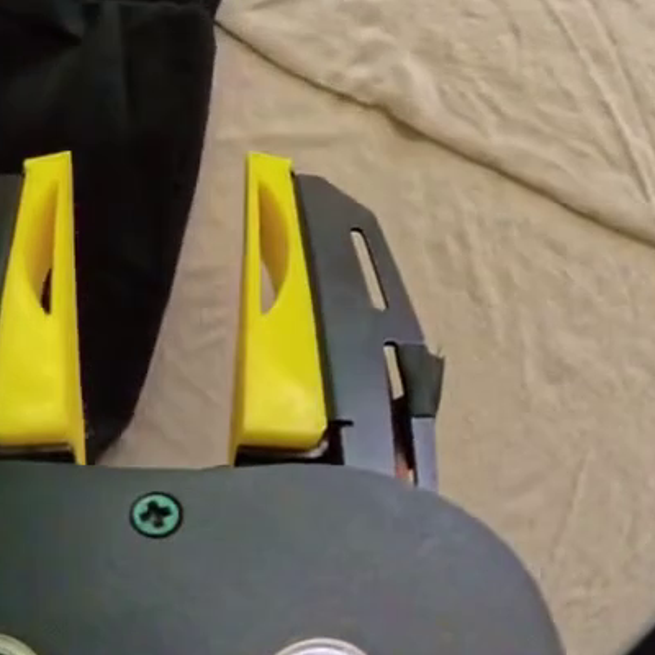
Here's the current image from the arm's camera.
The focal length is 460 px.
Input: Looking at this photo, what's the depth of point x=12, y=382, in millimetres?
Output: 60 millimetres or so.
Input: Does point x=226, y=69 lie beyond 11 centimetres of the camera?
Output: yes
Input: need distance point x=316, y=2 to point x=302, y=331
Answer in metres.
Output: Best guess: 0.197 metres.
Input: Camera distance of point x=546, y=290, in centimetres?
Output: Somewhere near 20.7 centimetres.
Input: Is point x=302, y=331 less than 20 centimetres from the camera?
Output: yes
